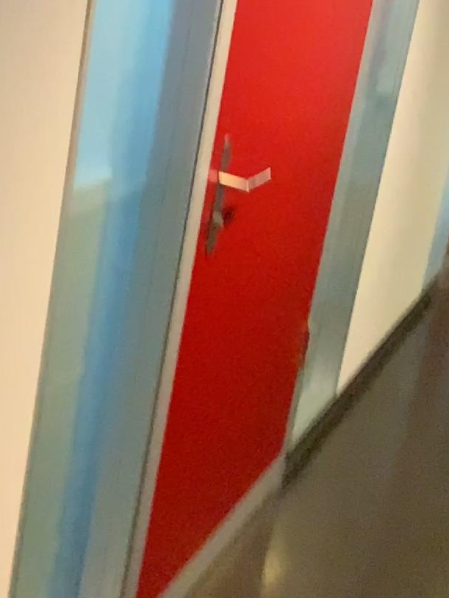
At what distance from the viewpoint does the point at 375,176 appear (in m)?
3.37

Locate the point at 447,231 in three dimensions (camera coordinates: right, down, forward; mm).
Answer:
(931, -283, 4859)

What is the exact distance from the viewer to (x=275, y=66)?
2.32 meters

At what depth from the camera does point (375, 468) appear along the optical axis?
139 inches

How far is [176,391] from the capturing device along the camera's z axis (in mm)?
2326

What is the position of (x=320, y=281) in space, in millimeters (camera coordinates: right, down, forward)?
(264, -50, 3235)

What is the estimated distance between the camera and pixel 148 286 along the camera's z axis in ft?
6.98

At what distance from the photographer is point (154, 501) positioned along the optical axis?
96.1 inches

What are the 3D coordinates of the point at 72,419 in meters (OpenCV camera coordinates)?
(-0.27, 0.21, 2.12)

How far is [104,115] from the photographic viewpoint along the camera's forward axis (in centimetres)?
192

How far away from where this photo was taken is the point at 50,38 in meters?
1.47

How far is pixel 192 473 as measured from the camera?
258cm
